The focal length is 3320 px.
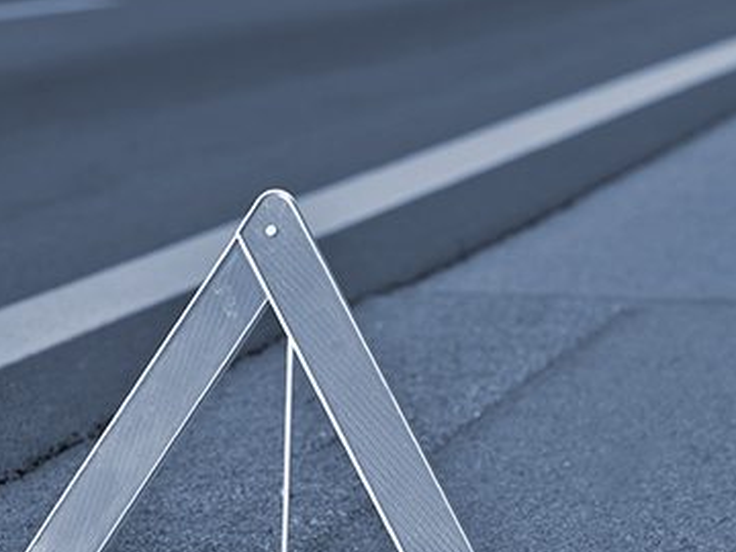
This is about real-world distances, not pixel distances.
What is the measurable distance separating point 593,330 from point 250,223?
290 cm

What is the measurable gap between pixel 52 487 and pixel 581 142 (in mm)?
5580

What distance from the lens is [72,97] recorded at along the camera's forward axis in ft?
40.5

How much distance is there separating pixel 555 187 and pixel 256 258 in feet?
17.7

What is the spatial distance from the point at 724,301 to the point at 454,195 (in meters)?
1.97

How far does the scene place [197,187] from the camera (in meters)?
9.59

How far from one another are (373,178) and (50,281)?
2176 mm

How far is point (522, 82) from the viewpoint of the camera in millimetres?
13035

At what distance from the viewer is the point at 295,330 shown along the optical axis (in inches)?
168

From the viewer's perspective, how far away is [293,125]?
11.4 m

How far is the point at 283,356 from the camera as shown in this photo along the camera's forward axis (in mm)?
6785

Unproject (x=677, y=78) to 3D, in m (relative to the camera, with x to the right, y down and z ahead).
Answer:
(1.23, -0.79, 13.22)

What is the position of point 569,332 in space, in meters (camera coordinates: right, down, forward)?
(0.43, 0.12, 7.05)

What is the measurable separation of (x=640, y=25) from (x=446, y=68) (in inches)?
118

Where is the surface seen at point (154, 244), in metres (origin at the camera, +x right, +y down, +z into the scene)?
(-0.53, -0.08, 8.36)

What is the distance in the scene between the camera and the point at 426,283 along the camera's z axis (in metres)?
7.76

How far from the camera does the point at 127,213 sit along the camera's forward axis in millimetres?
8999

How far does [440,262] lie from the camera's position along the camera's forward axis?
8.07m
